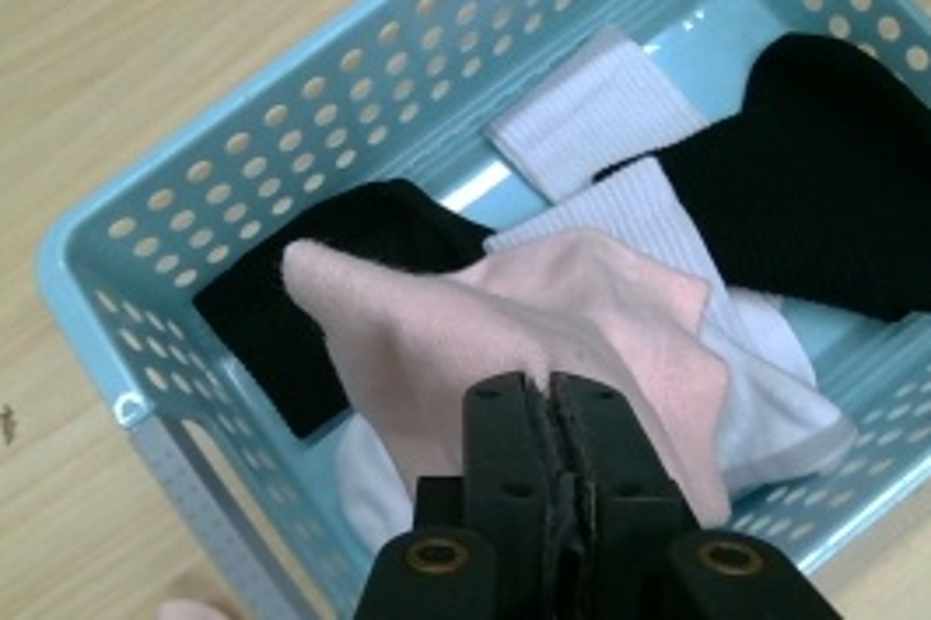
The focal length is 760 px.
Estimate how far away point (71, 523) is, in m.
0.297
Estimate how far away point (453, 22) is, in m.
0.262
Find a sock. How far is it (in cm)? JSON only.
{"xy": [603, 110], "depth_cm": 30.2}
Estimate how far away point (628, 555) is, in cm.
8.1
